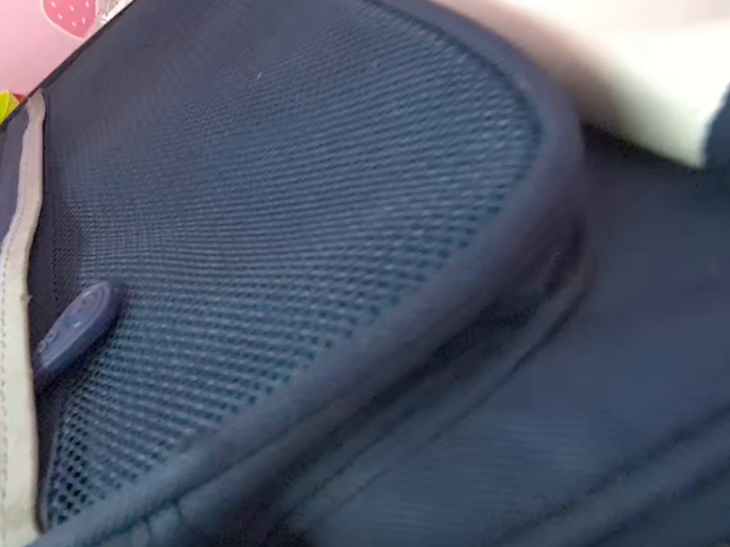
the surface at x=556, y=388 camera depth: 9 centimetres.
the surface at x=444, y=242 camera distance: 9 centimetres.
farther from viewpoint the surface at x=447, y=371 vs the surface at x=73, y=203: The surface at x=73, y=203.
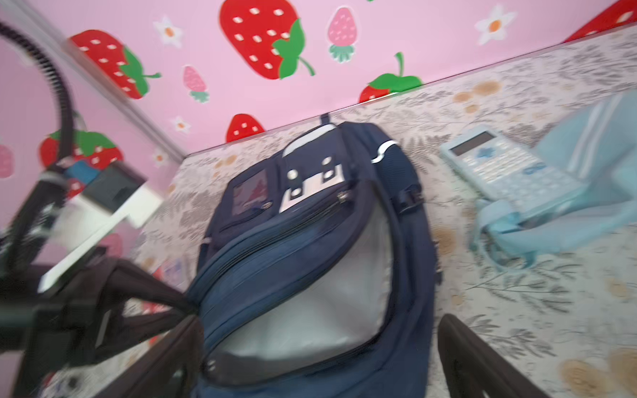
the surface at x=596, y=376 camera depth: 21 centimetres.
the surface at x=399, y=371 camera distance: 20 centimetres.
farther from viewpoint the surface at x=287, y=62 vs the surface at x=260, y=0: The surface at x=287, y=62.
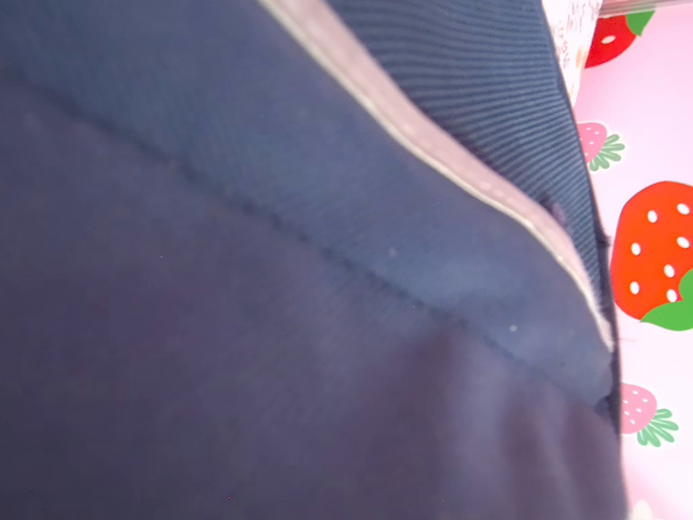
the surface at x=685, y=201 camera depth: 66 centimetres.
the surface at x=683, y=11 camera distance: 71 centimetres.
